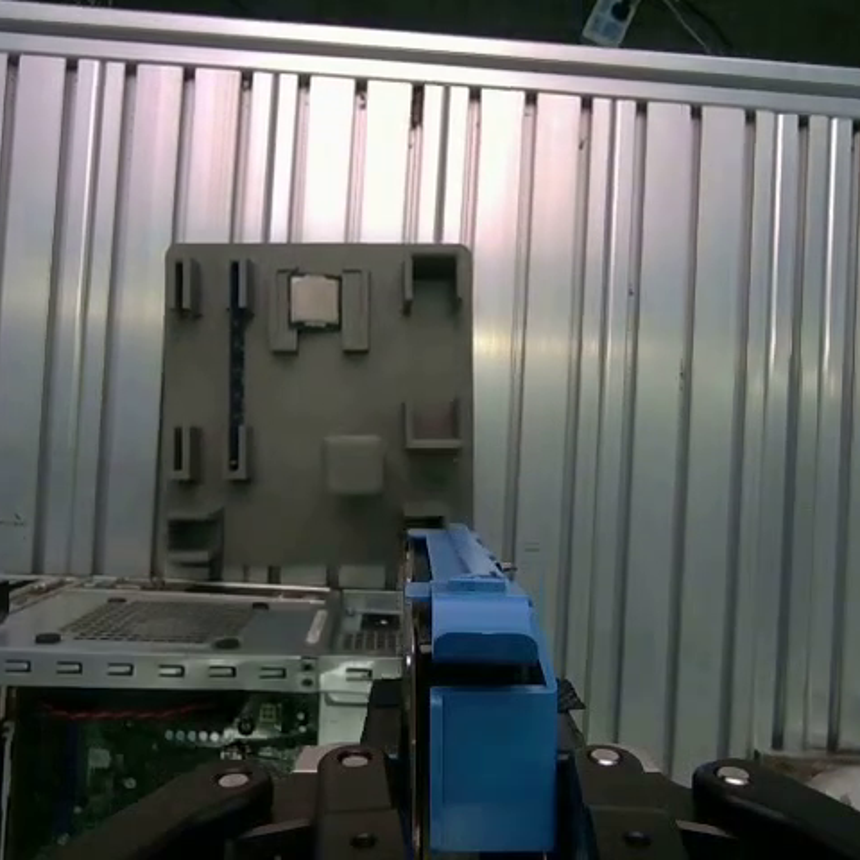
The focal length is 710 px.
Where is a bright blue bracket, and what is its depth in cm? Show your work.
Location: (490, 733)
Opposite edges: (431, 695), (554, 683)
Apparent size = sqrt((554 - 431)**2 + (695 - 683)**2) = 124 px
True size ~ 2.1 cm
Distance from the camera = focal length * true size / apparent size = 710 * 2.1 / 124 = 12.0 cm
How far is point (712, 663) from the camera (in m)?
0.50
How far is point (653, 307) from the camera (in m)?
0.50
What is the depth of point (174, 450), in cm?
45.5
